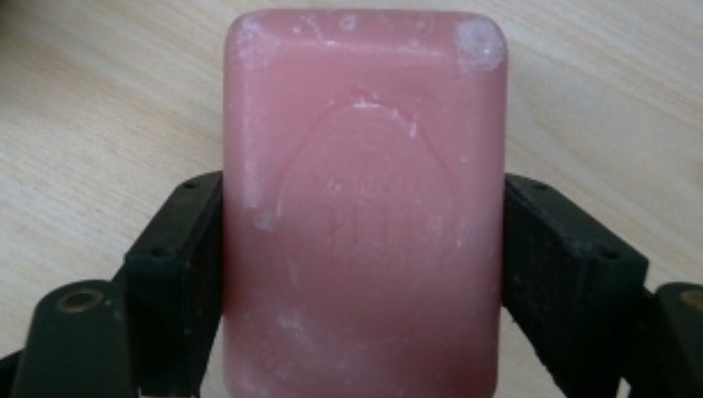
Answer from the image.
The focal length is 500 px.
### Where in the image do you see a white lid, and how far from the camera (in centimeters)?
I'd need a view that shows the white lid, and this one doesn't.

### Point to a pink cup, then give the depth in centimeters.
This image doesn't seem to have a pink cup in it.

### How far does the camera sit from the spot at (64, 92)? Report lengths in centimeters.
15.5 centimeters.

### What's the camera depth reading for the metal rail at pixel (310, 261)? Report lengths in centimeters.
I can't see the metal rail here.

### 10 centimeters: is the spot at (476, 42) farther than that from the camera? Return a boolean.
False

